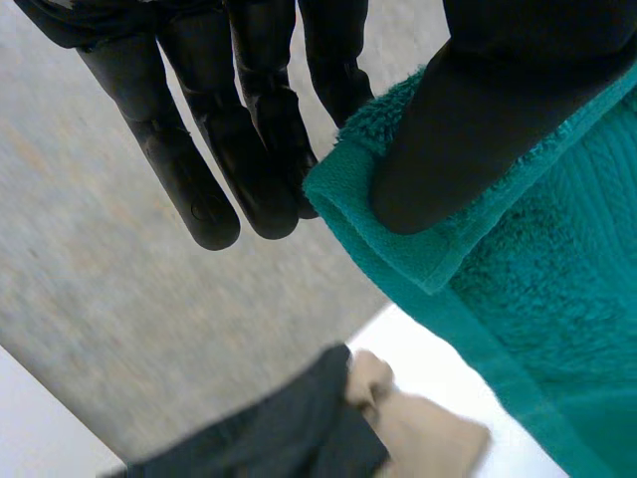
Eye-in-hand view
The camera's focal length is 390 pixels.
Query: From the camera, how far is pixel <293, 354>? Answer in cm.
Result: ~71.6 cm
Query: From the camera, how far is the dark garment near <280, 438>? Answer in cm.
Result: ~39.2 cm
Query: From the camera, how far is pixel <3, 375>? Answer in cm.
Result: ~56.3 cm
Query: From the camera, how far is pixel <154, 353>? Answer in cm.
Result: ~65.7 cm
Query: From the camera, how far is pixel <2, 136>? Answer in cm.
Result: ~59.3 cm
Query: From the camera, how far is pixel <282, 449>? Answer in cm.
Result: ~38.2 cm
